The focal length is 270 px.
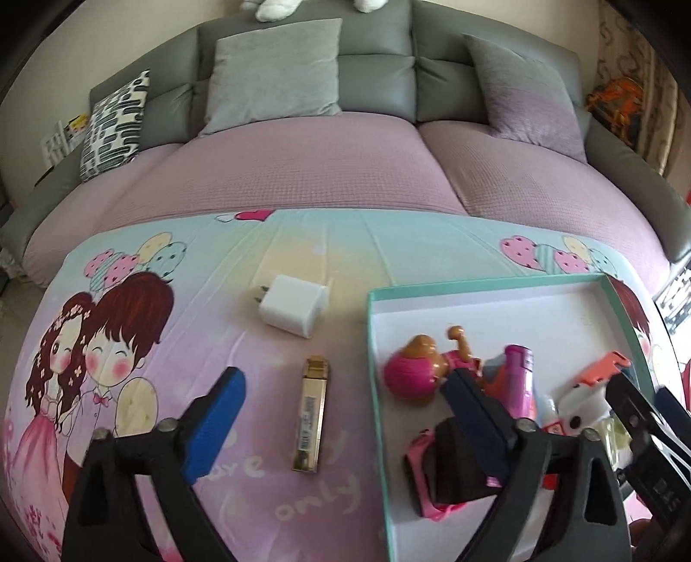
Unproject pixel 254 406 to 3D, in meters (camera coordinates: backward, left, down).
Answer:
(-0.176, 0.066, 0.080)

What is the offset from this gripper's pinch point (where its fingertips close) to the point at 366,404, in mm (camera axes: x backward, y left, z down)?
(-47, -16, 41)

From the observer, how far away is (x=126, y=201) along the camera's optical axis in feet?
1.36

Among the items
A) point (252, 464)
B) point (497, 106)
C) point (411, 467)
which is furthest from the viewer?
point (497, 106)

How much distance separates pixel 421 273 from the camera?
0.797ft

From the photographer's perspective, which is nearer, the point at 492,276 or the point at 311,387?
the point at 311,387

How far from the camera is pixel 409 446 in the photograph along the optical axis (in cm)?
15.4

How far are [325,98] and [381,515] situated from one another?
2.626 ft

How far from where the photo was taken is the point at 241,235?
288 millimetres

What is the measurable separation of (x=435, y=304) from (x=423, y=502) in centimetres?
15.1

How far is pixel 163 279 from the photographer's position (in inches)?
9.79

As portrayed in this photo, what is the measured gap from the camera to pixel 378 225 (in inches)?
11.37

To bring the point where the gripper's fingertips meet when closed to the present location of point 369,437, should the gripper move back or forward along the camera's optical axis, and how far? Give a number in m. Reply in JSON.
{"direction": "forward", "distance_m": 0.033}

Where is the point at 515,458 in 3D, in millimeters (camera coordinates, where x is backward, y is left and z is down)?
(-56, -51, 48)

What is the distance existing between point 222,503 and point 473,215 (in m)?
0.47

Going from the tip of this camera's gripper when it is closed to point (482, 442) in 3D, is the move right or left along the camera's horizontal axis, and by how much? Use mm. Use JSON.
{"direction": "right", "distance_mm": 48}

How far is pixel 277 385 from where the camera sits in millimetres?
186

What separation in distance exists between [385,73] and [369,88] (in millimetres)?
86

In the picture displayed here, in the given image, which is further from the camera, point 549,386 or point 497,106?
point 497,106

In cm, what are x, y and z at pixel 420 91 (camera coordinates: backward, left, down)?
(-63.0, -24.3, -65.6)

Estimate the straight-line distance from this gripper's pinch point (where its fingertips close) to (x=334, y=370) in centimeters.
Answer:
6.6

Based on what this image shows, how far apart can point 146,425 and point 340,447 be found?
0.17 m

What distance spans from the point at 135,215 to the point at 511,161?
75.9cm

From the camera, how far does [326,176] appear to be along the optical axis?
1.236 ft

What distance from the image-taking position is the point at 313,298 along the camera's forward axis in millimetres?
205

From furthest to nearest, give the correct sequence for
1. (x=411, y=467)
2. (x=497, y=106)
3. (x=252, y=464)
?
(x=497, y=106), (x=252, y=464), (x=411, y=467)

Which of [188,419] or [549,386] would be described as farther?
[549,386]
